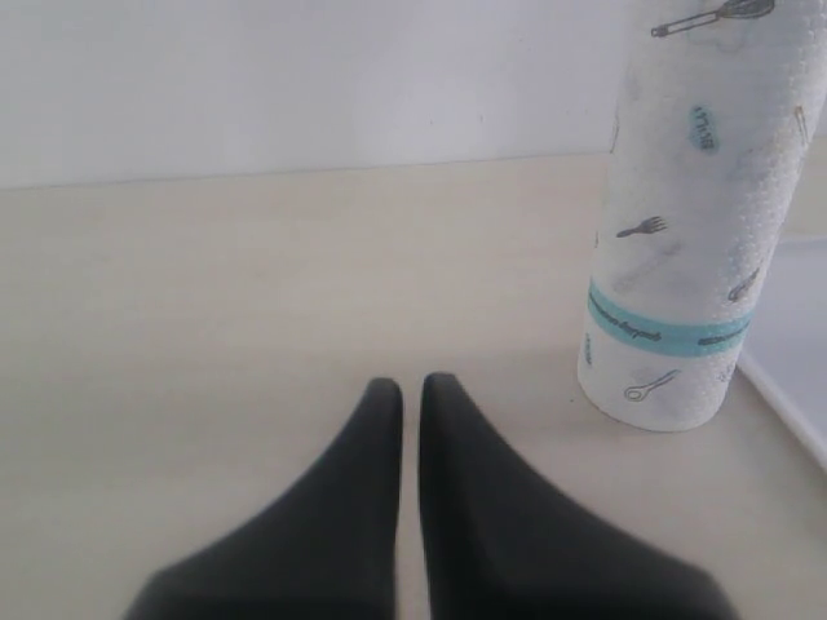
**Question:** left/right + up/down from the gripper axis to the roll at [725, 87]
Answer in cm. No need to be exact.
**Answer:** right by 12 centimetres, up by 6 centimetres

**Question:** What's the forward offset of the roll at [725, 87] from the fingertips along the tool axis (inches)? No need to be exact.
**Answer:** about 6 inches

